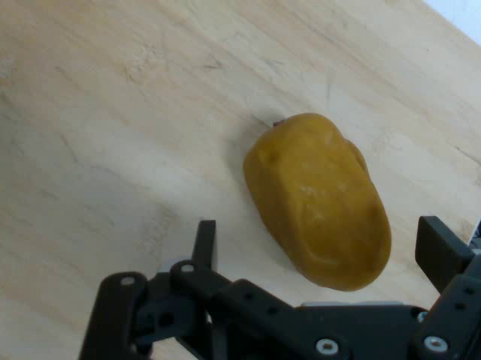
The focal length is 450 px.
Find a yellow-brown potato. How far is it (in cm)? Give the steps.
Pixel: (319, 199)
Edges: (281, 122), (359, 288)
Apparent size = √((359 − 281)² + (288 − 122)²) = 183 px
True size ≈ 9.0 cm
Distance = focal length × true size ÷ apparent size = 450 × 9.0 ÷ 183 = 22.1 cm
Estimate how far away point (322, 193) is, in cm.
21.0
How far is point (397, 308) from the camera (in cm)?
11.7
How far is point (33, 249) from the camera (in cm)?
22.0
